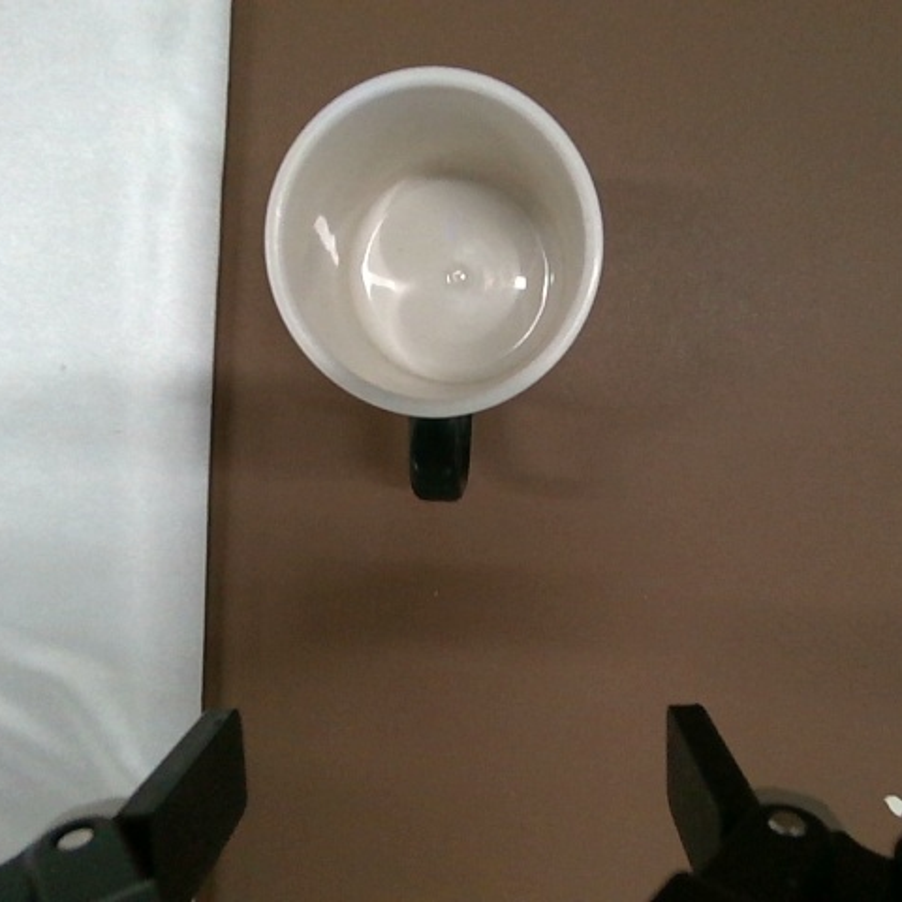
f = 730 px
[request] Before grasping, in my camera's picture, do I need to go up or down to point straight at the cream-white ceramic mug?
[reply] up
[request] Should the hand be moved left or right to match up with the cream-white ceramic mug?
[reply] left
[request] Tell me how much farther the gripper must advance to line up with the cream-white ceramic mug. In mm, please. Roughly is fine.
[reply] 135 millimetres
